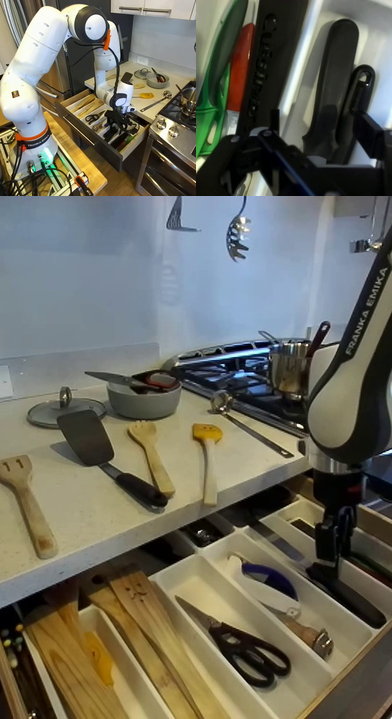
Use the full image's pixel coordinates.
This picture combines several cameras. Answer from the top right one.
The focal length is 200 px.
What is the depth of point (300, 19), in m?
0.171
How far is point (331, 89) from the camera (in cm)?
18.8
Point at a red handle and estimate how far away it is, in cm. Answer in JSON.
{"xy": [240, 68], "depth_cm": 19.5}
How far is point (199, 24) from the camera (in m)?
0.168
